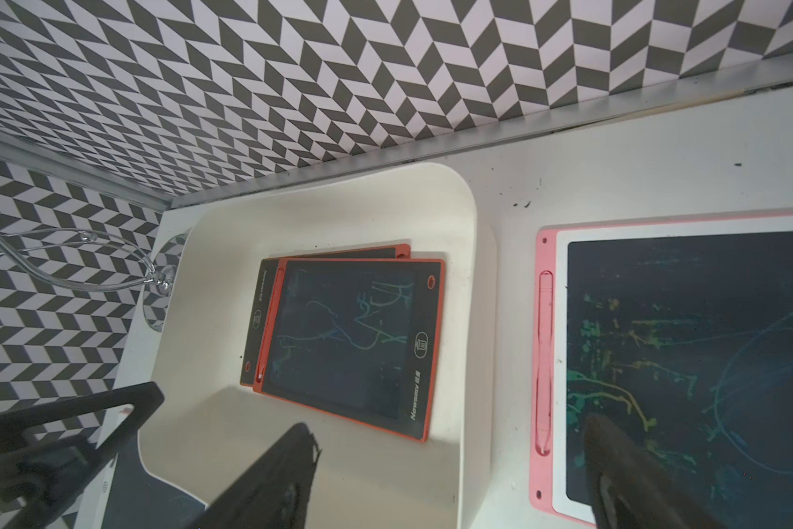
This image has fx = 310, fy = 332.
Laterally, the pink-framed tablet at x=685, y=355 lies away from the gripper tips by 168 mm right.
Only counting the approach direction, the pink-framed tablet at x=685, y=355 is forward of the fingertip plane by 93 mm.
